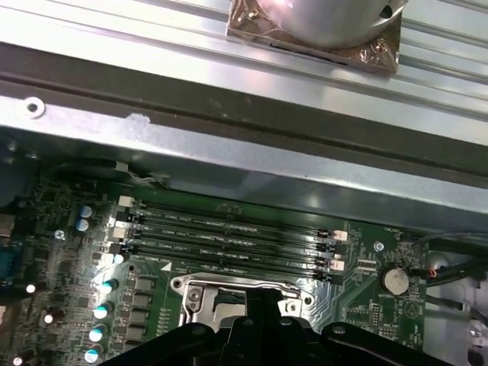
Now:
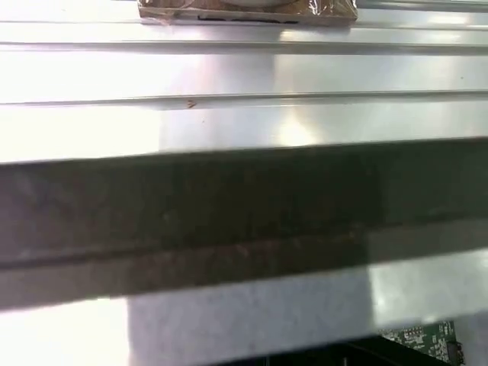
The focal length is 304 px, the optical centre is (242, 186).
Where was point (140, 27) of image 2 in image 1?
[225, 42]
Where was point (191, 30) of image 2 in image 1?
[262, 53]
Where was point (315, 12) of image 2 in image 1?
[363, 60]
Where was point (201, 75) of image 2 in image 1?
[262, 89]
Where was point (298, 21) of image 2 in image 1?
[348, 64]
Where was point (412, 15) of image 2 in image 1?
[445, 79]
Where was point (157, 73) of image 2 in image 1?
[229, 79]
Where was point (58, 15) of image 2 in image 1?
[166, 21]
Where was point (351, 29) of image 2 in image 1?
[391, 79]
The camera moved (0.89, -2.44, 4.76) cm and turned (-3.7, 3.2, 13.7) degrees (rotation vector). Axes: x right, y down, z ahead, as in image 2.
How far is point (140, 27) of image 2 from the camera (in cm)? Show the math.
Same point in image 1: (225, 42)
Lens distortion: small
Corrected for the turn = (225, 42) rotated by (3.7, -3.2, -13.7) degrees = (170, 27)
Shift in x = 170 − 140 = 30 px
Pixels from centre = 170 − 242 = -72 px
Depth = (focal length × move right − pixels from centre × move ahead) / shift = (304 × 0.89 − (-72) × 4.76) / 30 = (270.56 − (-342.72)) / 30 = 613.28 / 30 = 20.4 cm
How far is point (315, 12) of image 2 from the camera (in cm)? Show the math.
Same point in image 1: (363, 60)
Lens distortion: small
Corrected for the turn = (363, 60) rotated by (3.7, -3.2, -13.7) degrees = (312, 15)
Shift in x = 312 − 315 = -3 px, too small to triangulate
Depth ≈ 21.9 cm
